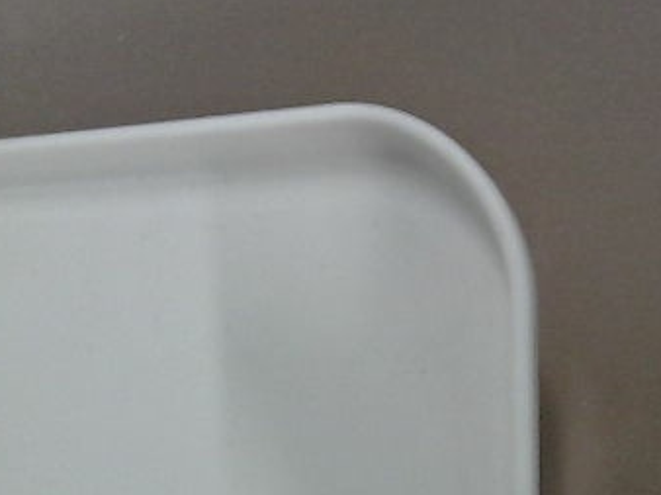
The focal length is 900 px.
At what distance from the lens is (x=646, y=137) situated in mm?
221

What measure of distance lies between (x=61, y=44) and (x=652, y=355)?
211mm

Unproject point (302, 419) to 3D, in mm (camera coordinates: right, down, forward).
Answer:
(-7, 40, 213)

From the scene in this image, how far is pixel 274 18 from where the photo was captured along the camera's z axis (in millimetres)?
272

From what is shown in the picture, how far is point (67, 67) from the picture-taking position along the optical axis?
309 mm

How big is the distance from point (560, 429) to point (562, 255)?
46 mm

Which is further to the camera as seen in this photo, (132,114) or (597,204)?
(132,114)

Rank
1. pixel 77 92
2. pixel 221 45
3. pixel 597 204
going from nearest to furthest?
pixel 597 204, pixel 221 45, pixel 77 92

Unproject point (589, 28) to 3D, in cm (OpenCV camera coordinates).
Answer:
(6.6, -5.6, 22.8)

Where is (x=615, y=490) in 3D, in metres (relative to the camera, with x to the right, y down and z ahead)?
(0.073, 0.063, 0.225)

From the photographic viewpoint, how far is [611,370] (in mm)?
225

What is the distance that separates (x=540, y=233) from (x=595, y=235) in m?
0.015

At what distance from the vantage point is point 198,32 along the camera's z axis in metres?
0.285

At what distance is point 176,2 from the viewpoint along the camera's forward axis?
0.288 metres

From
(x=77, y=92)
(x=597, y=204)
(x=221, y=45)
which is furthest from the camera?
(x=77, y=92)

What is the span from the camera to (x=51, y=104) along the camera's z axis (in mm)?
312

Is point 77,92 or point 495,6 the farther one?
point 77,92

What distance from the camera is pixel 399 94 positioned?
0.830 feet

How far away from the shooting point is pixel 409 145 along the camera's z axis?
211mm

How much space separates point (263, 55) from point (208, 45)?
2.0 cm

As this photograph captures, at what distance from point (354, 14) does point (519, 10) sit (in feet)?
0.158

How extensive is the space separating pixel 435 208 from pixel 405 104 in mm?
53
